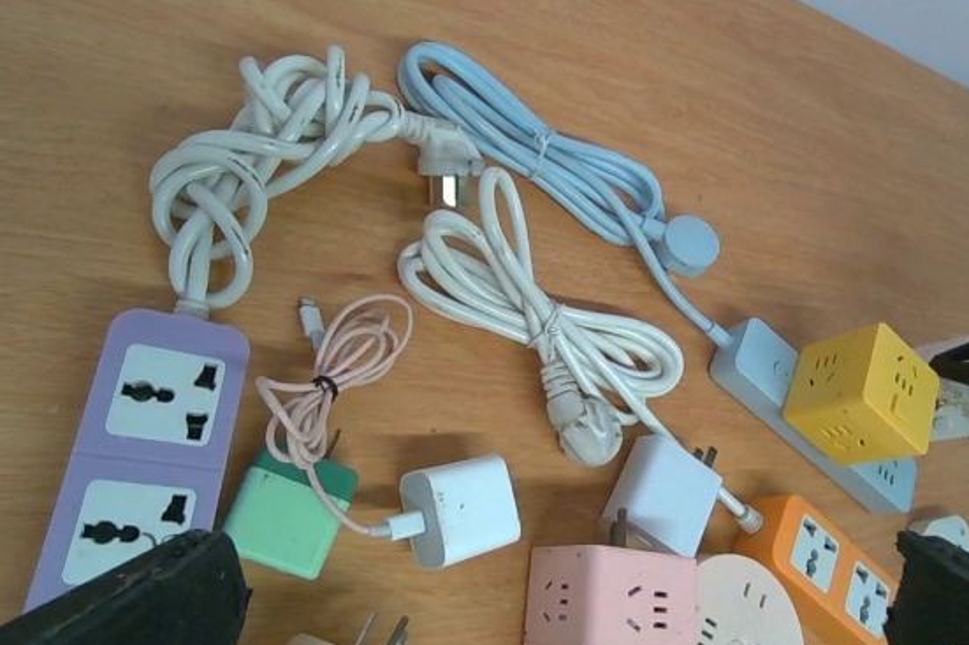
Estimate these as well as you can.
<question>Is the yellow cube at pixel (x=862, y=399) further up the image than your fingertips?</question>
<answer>Yes.</answer>
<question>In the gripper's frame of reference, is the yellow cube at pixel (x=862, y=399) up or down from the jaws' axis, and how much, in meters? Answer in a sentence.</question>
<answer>In the gripper's own frame, the vertical correction needed to align with the yellow cube at pixel (x=862, y=399) is 0.127 meters down.</answer>
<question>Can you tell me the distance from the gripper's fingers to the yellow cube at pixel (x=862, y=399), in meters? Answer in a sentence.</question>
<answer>The distance separating the yellow cube at pixel (x=862, y=399) from the fingertips is 0.326 meters.</answer>
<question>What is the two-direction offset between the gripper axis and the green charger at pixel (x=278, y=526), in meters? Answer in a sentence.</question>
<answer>In the gripper frame, pointing the fingers straight at the green charger at pixel (x=278, y=526) calls for a shift of 0.109 meters to the left and 0.110 meters down.</answer>
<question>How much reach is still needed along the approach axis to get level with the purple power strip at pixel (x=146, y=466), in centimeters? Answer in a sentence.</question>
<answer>The purple power strip at pixel (x=146, y=466) lies ahead of the gripper tips, along the gripper axis, by 12.3 centimeters.</answer>
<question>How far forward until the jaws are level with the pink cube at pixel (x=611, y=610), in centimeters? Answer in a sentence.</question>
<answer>Along the gripper's pointing direction, the pink cube at pixel (x=611, y=610) lies ahead of the fingertips by 13.6 centimeters.</answer>
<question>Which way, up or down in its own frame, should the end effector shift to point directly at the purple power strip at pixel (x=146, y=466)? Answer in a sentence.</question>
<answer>In the tool frame, the vertical direction toward the purple power strip at pixel (x=146, y=466) is down.</answer>
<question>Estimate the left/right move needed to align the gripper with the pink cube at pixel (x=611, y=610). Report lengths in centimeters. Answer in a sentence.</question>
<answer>The lateral shift required before the jaws line up with the pink cube at pixel (x=611, y=610) is 2.0 centimeters to the right.</answer>
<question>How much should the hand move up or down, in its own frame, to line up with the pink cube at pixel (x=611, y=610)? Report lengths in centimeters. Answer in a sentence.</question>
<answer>For the arm to point straight at the pink cube at pixel (x=611, y=610), its up/down shift in the gripper's frame is 16.0 centimeters down.</answer>
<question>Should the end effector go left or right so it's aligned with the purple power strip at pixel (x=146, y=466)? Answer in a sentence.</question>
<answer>In the photo, the purple power strip at pixel (x=146, y=466) is found to the left of the gripper.</answer>
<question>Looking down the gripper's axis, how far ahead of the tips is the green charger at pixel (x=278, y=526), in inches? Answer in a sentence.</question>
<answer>The forward distance from the fingertips along the approach axis to the green charger at pixel (x=278, y=526) is 5.1 inches.</answer>
